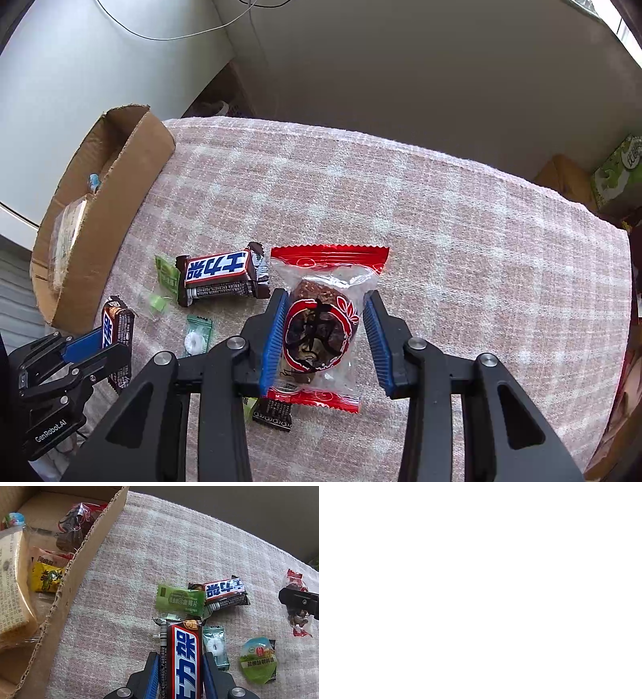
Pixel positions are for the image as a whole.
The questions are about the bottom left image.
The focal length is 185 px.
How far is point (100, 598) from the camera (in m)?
0.162
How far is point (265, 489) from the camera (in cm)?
51.1
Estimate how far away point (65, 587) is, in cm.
9.8
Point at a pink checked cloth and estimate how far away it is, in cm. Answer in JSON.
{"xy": [172, 540], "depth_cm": 22.0}
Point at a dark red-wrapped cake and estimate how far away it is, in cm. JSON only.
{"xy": [77, 525], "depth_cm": 13.8}
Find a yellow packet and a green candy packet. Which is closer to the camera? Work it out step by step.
Yellow packet: pixel (47, 576), depth ~ 13.4 cm
Green candy packet: pixel (180, 600), depth ~ 17.7 cm
Comparison: 13.4 < 17.7
Closer to the camera: yellow packet
